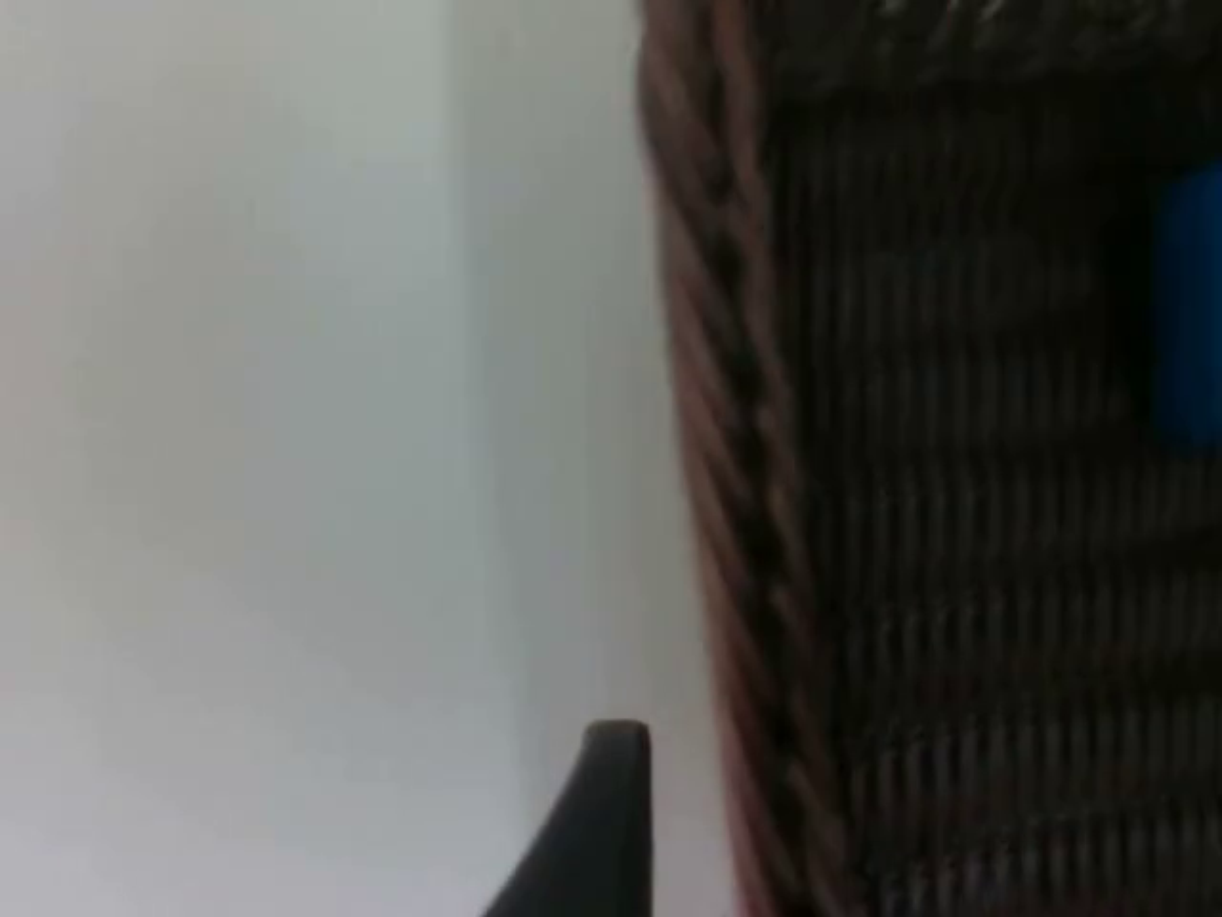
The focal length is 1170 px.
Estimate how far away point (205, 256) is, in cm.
21.9
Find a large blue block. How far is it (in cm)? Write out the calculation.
Pixel: (1188, 308)
Edges: (1186, 178), (1186, 442)
Apparent size = 442 − 178 = 264 px
Physical size ≈ 5.2 cm
Distance from the camera = focal length × physical size ÷ apparent size = 1170 × 5.2 ÷ 264 = 23.0 cm
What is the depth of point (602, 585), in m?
0.23
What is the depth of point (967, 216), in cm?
23.6
